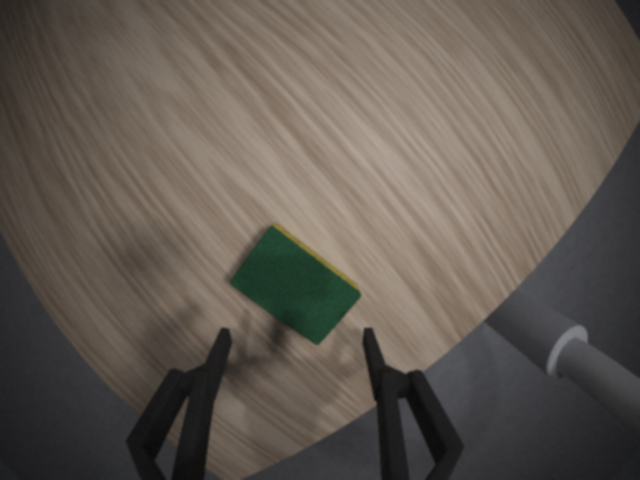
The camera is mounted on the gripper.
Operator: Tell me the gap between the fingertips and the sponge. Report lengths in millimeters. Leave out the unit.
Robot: 105
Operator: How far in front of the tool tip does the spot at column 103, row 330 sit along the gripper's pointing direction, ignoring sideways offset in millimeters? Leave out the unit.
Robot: 116
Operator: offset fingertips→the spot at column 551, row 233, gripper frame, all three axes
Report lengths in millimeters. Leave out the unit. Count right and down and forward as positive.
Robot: 310, -8, 140
